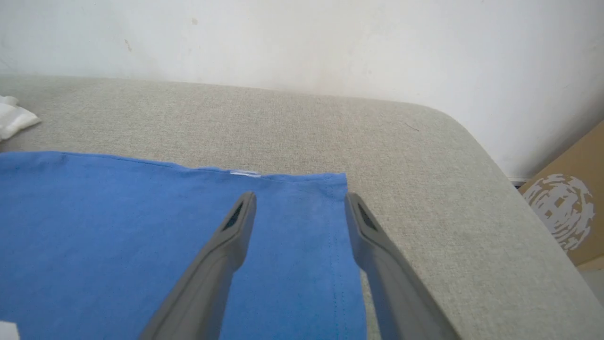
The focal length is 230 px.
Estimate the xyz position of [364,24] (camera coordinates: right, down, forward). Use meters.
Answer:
(0.110, -0.247, 0.390)

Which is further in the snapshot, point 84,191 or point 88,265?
point 84,191

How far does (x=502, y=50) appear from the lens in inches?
16.68

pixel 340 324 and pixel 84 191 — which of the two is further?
pixel 84 191

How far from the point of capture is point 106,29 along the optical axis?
37.7 cm

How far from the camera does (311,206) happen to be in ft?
0.628

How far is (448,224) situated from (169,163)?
25.3 cm

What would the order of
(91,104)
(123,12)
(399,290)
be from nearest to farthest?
(399,290) → (91,104) → (123,12)

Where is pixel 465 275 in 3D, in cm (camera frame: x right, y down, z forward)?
(12.7, 8.1, 17.6)

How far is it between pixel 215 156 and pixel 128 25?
34.9 centimetres

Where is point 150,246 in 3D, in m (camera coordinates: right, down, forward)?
(-0.098, 0.050, 0.151)

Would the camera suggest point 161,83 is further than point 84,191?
Yes

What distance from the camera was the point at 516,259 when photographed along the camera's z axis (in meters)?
0.196

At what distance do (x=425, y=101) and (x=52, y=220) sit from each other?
0.598 metres

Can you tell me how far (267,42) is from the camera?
406 millimetres

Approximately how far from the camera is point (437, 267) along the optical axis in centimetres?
17.5

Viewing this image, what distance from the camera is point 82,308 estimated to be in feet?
0.403

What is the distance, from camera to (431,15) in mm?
382

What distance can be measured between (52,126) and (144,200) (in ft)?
0.485

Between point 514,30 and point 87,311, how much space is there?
2.176 ft

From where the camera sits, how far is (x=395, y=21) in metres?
0.387

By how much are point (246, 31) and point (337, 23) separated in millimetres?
155

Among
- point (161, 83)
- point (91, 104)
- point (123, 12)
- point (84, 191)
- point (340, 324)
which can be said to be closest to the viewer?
point (340, 324)
